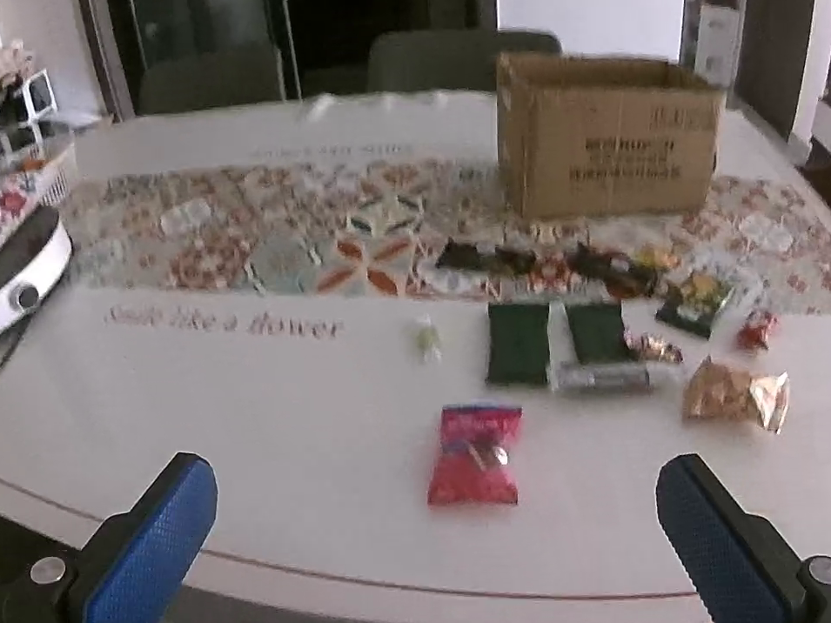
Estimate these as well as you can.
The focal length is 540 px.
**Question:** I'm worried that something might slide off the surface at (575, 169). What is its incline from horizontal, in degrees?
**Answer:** ~89°

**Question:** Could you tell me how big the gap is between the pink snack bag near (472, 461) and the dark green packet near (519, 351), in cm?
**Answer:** ~4 centimeters

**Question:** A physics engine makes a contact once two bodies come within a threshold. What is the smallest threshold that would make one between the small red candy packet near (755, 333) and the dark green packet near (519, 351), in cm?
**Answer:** ~17 centimeters

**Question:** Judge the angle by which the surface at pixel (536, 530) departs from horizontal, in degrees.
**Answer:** ~0°

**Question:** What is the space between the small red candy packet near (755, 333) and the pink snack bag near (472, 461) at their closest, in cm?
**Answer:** ~21 centimeters

